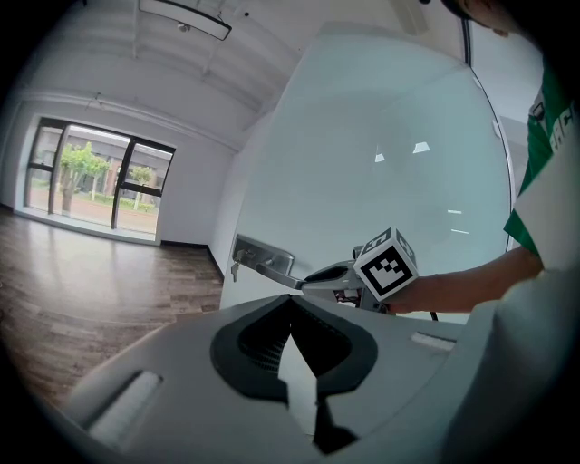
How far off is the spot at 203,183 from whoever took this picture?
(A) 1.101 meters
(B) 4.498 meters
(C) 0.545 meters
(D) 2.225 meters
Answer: (D)
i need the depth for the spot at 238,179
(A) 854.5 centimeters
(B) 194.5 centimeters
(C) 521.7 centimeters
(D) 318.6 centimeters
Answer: (B)
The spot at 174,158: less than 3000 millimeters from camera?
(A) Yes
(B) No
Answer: (A)
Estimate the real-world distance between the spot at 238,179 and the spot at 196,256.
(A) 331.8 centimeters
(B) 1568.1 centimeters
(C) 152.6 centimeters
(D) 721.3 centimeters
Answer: (C)
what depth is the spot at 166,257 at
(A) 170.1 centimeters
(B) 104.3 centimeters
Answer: (A)
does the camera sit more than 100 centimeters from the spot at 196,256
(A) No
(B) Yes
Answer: (B)
